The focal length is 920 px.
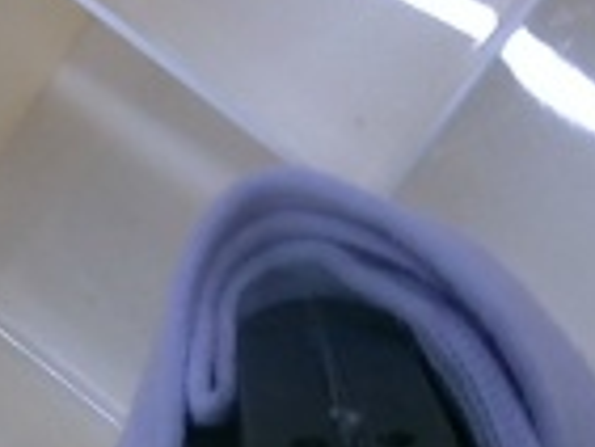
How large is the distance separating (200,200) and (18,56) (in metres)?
0.037

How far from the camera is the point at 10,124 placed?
6.08 inches

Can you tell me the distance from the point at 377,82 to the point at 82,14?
0.050m

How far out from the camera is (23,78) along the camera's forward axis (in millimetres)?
147

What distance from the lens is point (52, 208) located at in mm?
158

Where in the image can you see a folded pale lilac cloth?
[352, 255]

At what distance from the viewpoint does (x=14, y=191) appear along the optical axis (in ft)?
0.520

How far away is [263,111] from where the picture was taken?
6.11 inches

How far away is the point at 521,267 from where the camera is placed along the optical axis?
154mm

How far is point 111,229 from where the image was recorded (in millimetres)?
158

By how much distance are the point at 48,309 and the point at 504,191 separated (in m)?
0.080

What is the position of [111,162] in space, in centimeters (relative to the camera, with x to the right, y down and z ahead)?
(-3.2, -1.0, 15.7)

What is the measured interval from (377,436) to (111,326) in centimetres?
8.7

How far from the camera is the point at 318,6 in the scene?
15.4 cm

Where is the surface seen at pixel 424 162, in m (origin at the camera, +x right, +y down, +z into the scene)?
(0.020, -0.010, 0.154)

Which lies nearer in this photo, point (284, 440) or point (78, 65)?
point (284, 440)
